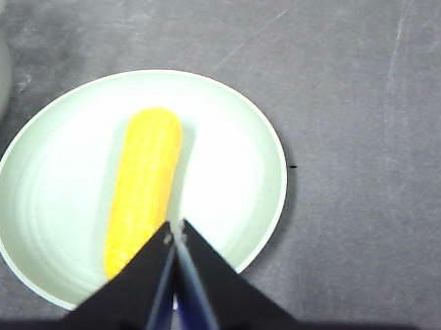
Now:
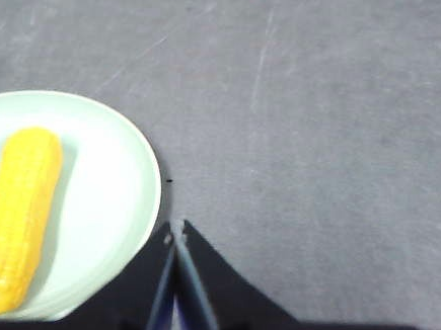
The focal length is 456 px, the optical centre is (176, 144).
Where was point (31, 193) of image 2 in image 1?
[155, 175]
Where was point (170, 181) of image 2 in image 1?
[294, 167]
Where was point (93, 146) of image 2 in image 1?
[212, 127]
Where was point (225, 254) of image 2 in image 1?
[358, 251]
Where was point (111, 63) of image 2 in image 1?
[228, 39]
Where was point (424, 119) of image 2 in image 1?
out of view
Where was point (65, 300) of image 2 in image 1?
hidden
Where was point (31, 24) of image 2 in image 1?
[149, 1]
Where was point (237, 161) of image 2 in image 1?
[371, 148]
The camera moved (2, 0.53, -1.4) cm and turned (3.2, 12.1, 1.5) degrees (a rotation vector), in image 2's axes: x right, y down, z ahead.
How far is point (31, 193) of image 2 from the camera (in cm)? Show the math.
Match in image 1: (155, 175)
Lens distortion: small
Corrected for the turn = (155, 175) rotated by (-3.2, -12.1, -1.5) degrees = (57, 204)
Parallax in x = 57 - 31 = 26 px
Pixels from centre = 57 - 176 = -119 px
Depth = (focal length * move right - pixels from centre * move ahead) / parallax = (456 * 2 - (-119) * (-1.4)) / 26 = (912 - 166.6) / 26 = 745.4 / 26 = 28.7 cm
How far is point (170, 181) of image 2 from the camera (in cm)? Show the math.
Match in image 1: (294, 167)
Lens distortion: small
Corrected for the turn = (294, 167) rotated by (-3.2, -12.1, -1.5) degrees = (196, 190)
Parallax in x = 196 - 170 = 26 px
Pixels from centre = 196 - 176 = 20 px
Depth = (focal length * move right - pixels from centre * move ahead) / parallax = (456 * 2 - 20 * (-1.4)) / 26 = (912 - (-28)) / 26 = 940 / 26 = 36.2 cm
